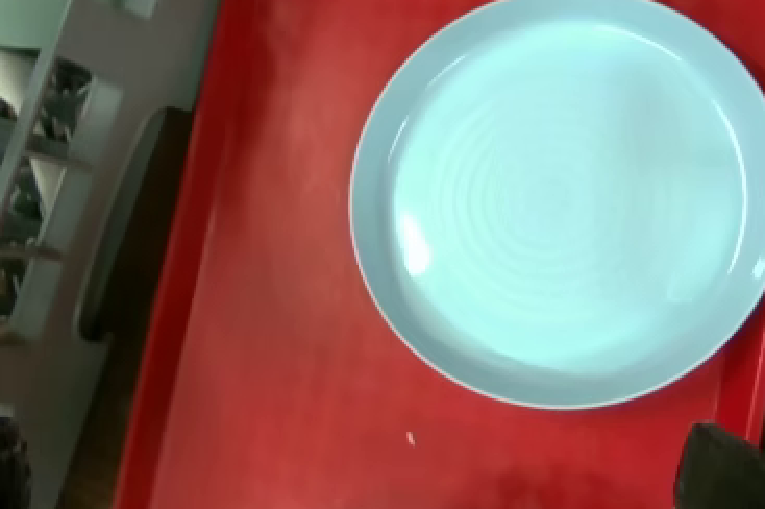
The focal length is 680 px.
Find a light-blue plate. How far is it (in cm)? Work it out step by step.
Location: (570, 186)
Edges: (416, 352), (722, 45)
Span in the image = √((722 − 416)² + (352 − 45)²) = 433 px
Physical span ≈ 18.6 cm
Distance = focal length × physical span / span in the image = 680 × 18.6 / 433 = 29.2 cm
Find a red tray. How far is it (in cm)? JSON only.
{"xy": [313, 459], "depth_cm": 34.4}
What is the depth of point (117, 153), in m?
0.375
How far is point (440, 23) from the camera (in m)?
0.347
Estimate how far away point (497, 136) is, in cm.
32.3
